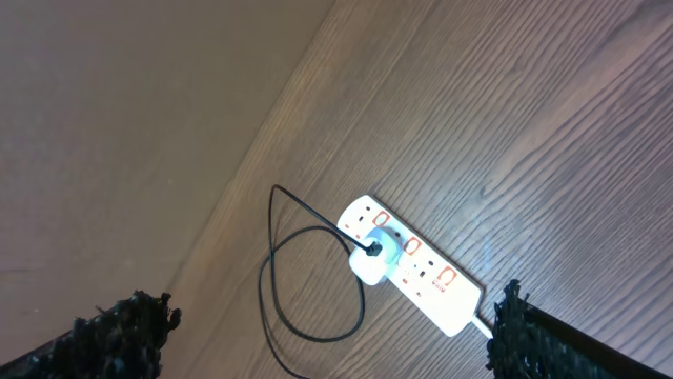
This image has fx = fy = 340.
- How far forward must the end effector still travel before its fingertips come level with the white plug seen at x=372, y=267 in centimeters? Digits only.
= 26.8
- How much space is there between your fingertips and the socket strip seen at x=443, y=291 in centimeters? Digits only.
= 34.4
- Measure the sideways offset of the white plug seen at x=372, y=267 from the jaws. I need it in centimeters.
= 4.6 right
